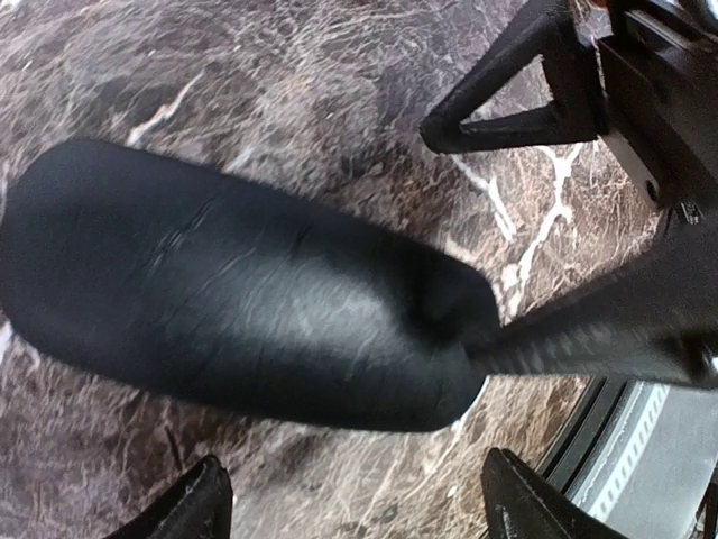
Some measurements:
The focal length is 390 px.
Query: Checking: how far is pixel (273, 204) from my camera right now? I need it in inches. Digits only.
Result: 3.7
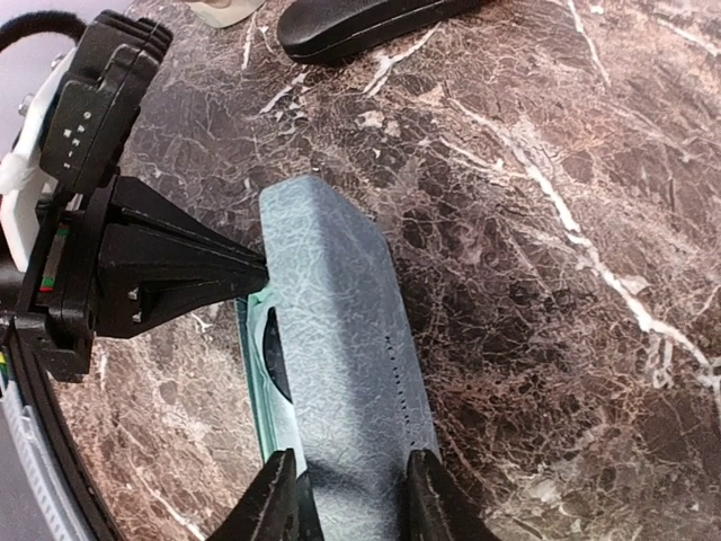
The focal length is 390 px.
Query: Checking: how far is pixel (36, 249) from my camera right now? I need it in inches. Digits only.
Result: 4.4
